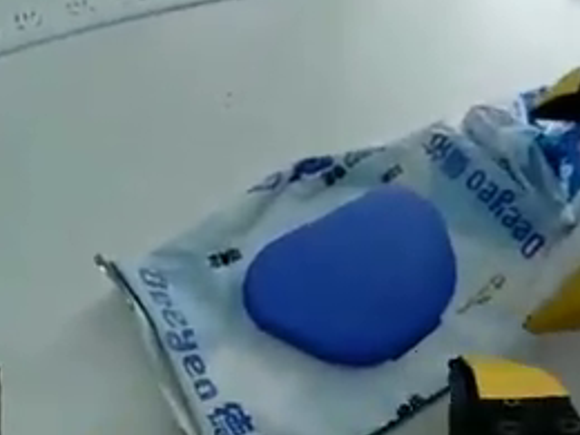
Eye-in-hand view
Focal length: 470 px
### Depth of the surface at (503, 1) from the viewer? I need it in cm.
about 51.2 centimeters

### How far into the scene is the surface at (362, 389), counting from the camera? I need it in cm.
about 18.4 centimeters

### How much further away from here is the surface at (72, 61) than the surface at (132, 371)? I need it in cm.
about 9.4 centimeters

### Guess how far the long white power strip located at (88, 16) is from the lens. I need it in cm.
about 29.9 centimeters

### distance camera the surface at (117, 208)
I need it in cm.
about 21.5 centimeters

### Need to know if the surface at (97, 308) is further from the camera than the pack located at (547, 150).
no

